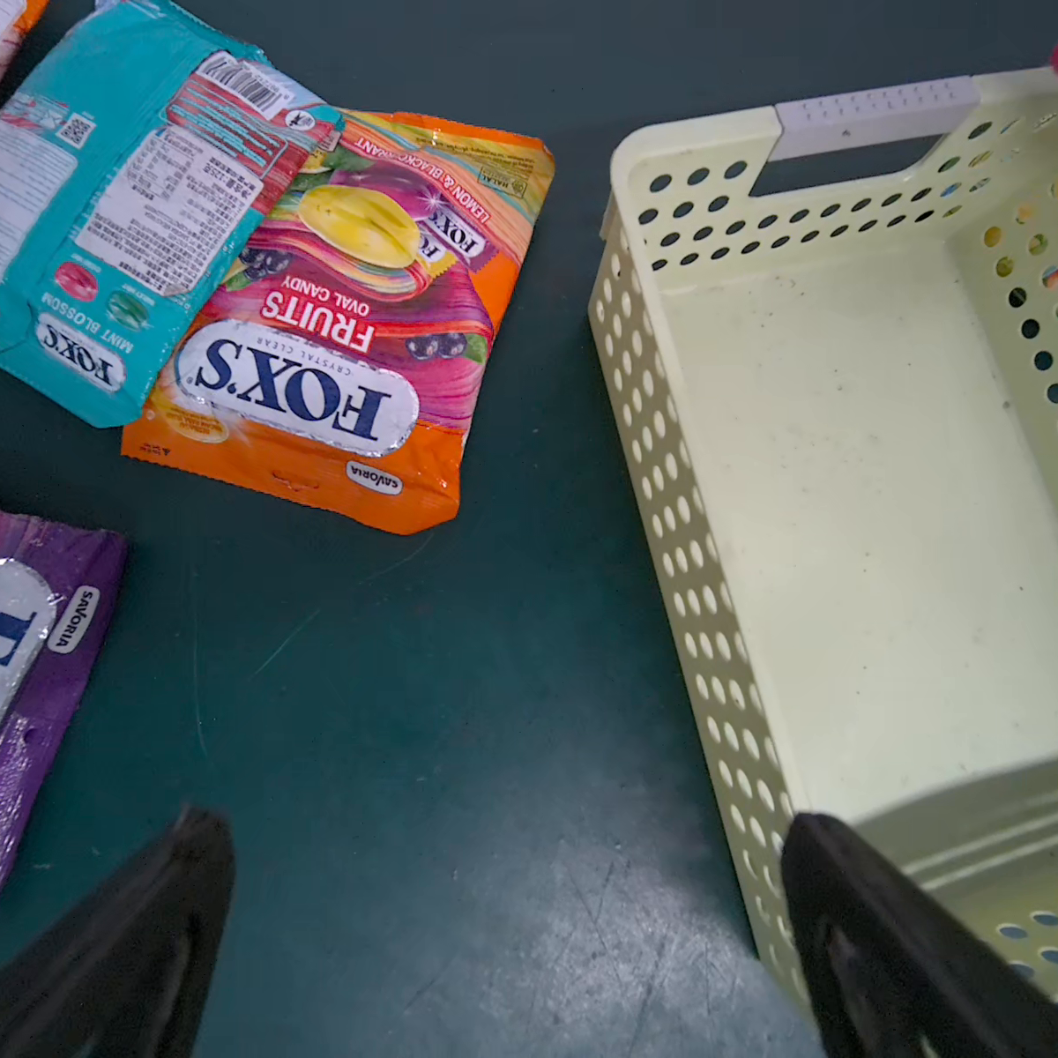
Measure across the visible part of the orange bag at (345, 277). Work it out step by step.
Real span ≈ 17.0 cm
Edges: (283, 497), (391, 116)
Apparent span = √((391 - 283)² + (497 - 116)²) = 396 px
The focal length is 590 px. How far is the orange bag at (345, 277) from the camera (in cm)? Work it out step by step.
Distance from the camera = focal length × real span / apparent span = 590 × 17.0 / 396 = 25.3 cm
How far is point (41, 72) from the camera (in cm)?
25.2
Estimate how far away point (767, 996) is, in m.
0.224
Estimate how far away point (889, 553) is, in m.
0.254
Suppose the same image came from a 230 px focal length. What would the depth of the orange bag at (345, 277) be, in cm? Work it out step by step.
Distance from the camera = focal length × real span / apparent span = 230 × 17.0 / 396 = 9.9 cm
